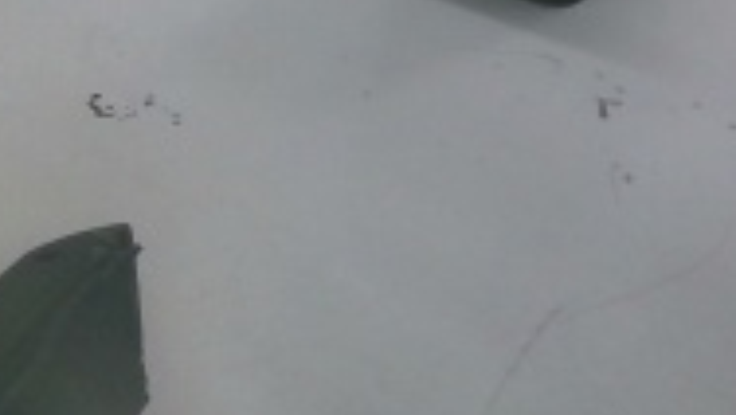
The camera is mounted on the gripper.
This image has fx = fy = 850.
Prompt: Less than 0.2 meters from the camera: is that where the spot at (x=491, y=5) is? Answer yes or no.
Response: no

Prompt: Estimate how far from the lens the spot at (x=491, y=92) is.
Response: 0.211 meters

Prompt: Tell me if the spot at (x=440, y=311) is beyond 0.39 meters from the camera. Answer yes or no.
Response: no

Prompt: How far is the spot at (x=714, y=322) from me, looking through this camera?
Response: 0.155 meters

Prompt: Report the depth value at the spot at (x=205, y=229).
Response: 0.189 meters

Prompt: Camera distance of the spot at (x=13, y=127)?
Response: 0.226 meters

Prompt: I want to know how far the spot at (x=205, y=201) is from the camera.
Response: 0.196 meters

